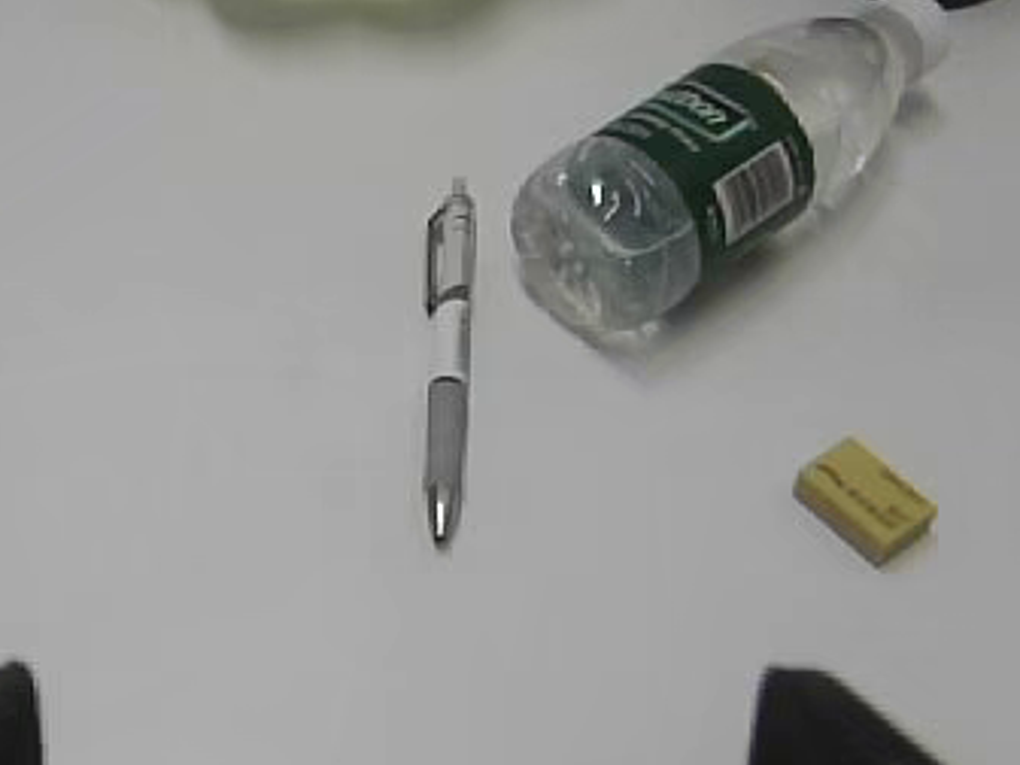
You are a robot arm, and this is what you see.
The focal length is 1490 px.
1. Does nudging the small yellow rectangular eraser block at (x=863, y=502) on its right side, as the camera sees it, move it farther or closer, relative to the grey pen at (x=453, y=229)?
Closer
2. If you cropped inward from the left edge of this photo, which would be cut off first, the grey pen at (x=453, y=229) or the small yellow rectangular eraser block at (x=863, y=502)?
The grey pen
